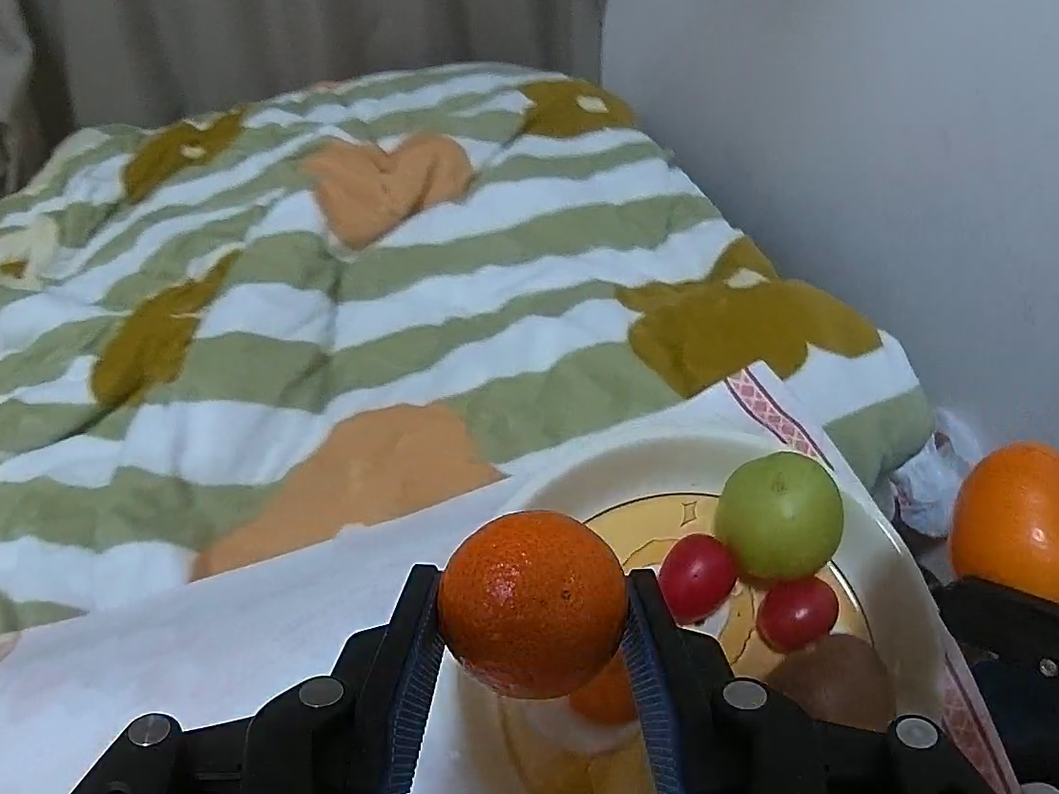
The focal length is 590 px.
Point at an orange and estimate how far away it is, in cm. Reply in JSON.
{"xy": [530, 593], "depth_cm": 9.8}
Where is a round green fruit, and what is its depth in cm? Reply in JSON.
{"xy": [779, 515], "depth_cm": 20.1}
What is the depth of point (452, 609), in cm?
10.2
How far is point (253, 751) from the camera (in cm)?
6.0
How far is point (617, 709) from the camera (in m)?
0.183
